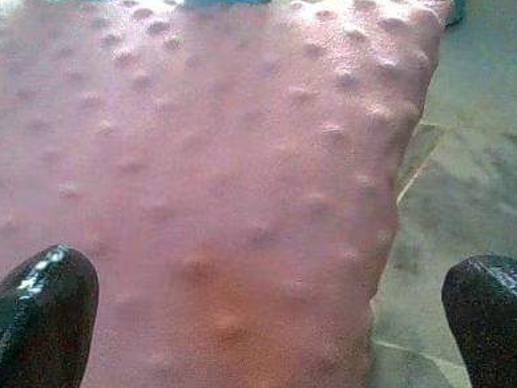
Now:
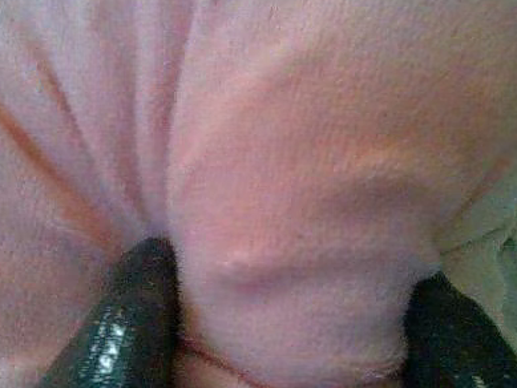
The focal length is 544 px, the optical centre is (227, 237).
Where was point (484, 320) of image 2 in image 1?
on the gripper
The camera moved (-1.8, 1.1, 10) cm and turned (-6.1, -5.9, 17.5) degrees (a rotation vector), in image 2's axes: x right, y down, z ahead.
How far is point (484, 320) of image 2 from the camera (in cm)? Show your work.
Match in image 1: it moves with the camera, so can't triangulate
Estimated depth ≈ 7.1 cm
